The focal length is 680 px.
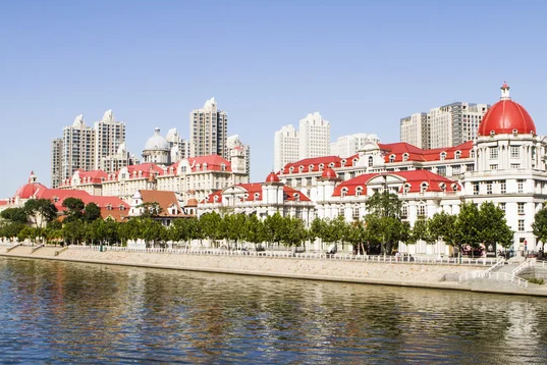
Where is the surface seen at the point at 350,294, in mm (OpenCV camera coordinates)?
(8662, 12487, 75928)

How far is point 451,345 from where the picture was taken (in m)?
46.3

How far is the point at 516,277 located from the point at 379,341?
33808 millimetres

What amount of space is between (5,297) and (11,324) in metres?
19.8

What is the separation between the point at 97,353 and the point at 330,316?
22.3 metres

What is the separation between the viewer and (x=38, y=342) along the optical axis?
47897 mm

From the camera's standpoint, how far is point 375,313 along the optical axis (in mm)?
60774

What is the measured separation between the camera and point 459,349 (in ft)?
148

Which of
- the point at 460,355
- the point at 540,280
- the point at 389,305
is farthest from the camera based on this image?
the point at 540,280

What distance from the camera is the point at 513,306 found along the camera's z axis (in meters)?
65.3

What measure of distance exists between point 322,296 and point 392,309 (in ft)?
40.9

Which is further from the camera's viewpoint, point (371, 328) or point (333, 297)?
point (333, 297)

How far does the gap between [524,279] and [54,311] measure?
49658mm

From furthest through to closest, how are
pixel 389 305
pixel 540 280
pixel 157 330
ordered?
pixel 540 280, pixel 389 305, pixel 157 330

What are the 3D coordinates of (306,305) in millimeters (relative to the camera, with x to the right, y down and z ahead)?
(3198, 12048, 66602)

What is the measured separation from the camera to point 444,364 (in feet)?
134

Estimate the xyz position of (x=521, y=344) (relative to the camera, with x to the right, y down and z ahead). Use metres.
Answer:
(17.19, 11.22, 46.99)

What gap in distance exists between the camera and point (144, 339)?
1925 inches

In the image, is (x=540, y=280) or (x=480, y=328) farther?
(x=540, y=280)

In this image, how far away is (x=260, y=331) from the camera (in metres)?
51.9

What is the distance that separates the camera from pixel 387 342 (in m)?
47.7

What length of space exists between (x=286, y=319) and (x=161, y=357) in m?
17.1

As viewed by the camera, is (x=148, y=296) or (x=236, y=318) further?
(x=148, y=296)
